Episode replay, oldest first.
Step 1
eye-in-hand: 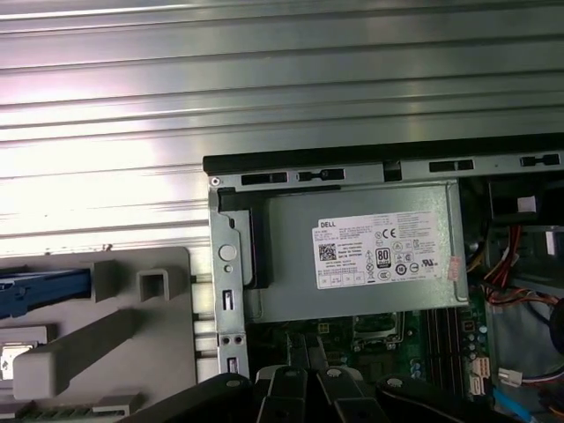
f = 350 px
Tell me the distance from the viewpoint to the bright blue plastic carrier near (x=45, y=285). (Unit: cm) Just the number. 26.7
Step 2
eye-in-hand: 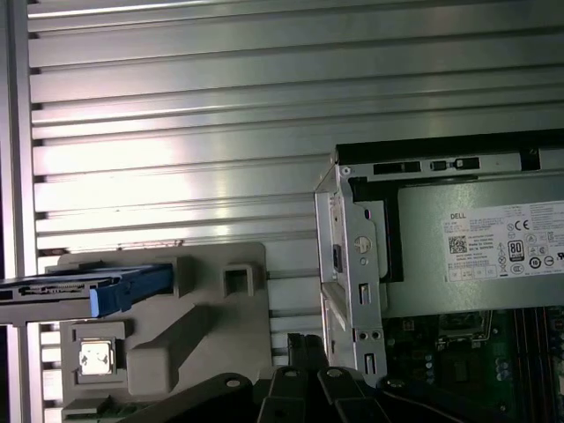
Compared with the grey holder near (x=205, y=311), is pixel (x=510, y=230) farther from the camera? no
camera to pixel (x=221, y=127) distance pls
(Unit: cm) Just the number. 37.3
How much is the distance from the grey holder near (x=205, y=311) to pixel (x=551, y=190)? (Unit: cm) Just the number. 30.4
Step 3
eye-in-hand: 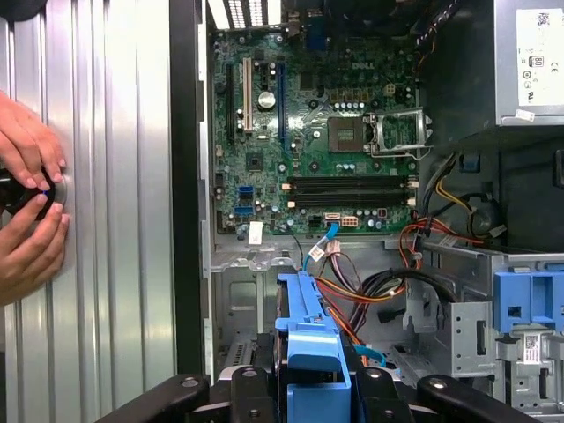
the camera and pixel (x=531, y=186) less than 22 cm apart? no
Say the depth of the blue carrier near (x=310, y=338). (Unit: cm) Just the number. 12.2
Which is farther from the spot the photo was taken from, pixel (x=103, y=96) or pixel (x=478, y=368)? pixel (x=103, y=96)
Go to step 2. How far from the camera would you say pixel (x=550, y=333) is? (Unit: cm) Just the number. 33.3
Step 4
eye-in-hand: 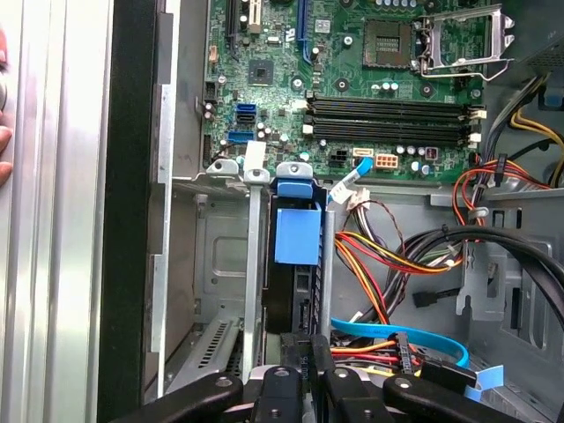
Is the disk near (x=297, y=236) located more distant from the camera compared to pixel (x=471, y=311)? no
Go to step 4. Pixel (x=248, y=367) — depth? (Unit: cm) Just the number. 17.0
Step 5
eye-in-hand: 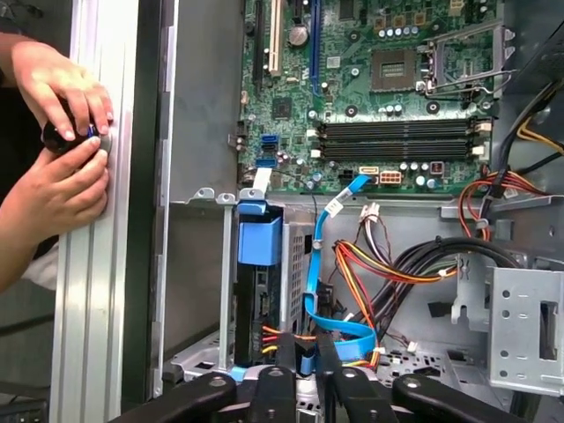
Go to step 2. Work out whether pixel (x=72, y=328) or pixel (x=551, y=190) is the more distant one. pixel (x=72, y=328)
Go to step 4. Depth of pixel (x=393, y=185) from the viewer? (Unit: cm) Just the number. 31.6
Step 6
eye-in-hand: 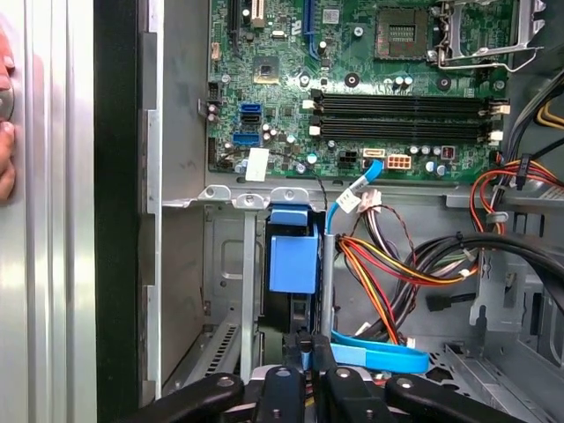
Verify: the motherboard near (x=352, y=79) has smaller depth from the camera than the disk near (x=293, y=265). no
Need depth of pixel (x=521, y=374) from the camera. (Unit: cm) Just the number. 25.1
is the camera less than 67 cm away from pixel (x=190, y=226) yes
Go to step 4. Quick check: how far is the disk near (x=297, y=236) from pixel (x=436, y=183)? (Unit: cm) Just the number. 20.2
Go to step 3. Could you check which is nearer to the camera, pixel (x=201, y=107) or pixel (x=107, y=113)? pixel (x=201, y=107)
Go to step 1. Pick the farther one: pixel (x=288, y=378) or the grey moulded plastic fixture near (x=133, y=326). grey moulded plastic fixture near (x=133, y=326)
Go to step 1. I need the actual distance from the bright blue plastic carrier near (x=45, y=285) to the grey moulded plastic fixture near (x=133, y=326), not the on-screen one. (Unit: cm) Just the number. 11.7
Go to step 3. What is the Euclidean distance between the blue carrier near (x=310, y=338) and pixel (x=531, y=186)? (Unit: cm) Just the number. 36.9
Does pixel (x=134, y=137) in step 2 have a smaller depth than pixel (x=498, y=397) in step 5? no
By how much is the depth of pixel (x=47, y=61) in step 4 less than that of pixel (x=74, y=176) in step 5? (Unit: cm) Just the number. 9.6
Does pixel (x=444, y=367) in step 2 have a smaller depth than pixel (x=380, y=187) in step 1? no
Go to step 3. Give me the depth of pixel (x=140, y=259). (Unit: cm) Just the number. 43.8
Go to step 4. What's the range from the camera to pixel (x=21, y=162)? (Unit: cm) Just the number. 32.3
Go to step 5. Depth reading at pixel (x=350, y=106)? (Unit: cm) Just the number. 34.3
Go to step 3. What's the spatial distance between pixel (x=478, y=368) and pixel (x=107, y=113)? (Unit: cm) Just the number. 48.0
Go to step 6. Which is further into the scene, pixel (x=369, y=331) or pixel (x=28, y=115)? pixel (x=28, y=115)
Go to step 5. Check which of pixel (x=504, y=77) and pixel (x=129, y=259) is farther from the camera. pixel (x=504, y=77)
